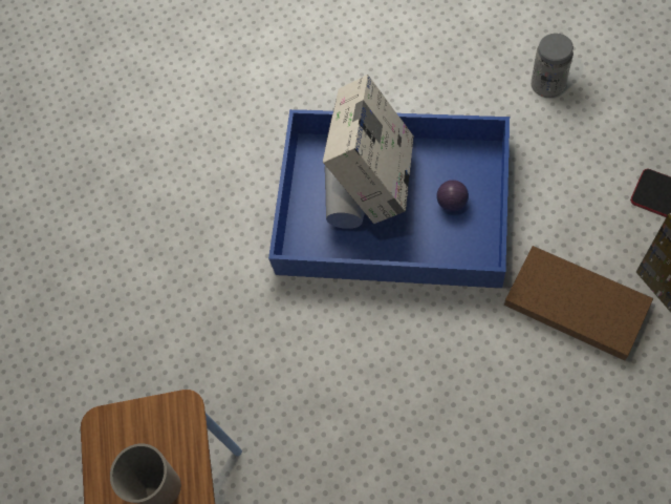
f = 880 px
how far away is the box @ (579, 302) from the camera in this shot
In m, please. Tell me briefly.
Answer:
About 1.47 meters.
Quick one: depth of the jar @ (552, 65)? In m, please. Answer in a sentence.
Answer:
Its depth is about 1.57 meters.
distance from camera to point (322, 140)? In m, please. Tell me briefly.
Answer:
1.67 meters or so.
